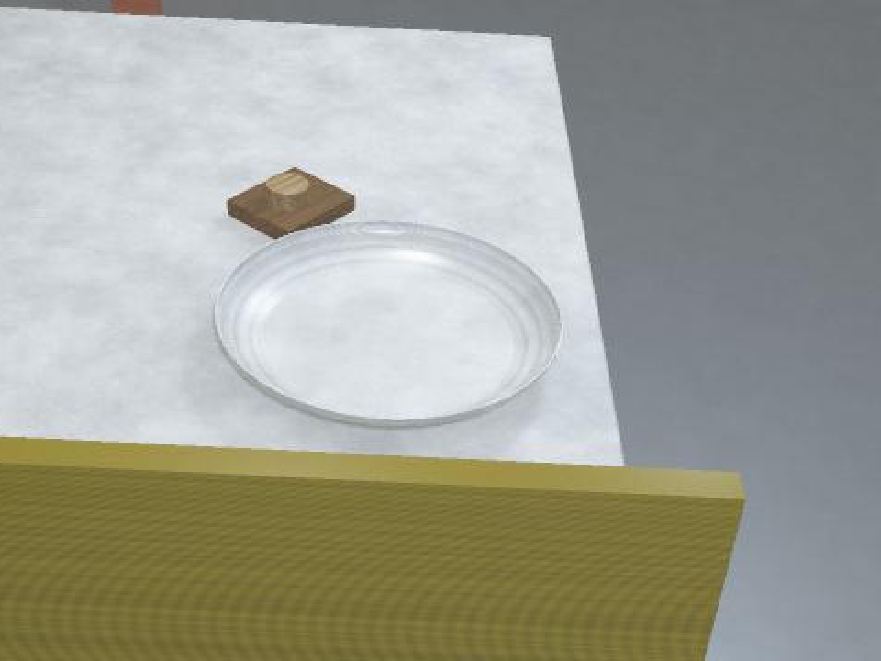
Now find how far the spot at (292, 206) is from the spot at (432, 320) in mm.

179

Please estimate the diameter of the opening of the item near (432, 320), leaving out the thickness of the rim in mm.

255

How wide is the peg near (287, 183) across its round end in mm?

36

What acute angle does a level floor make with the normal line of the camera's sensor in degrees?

35

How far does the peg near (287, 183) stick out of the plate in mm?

16

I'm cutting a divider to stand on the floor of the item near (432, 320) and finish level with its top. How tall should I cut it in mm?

26

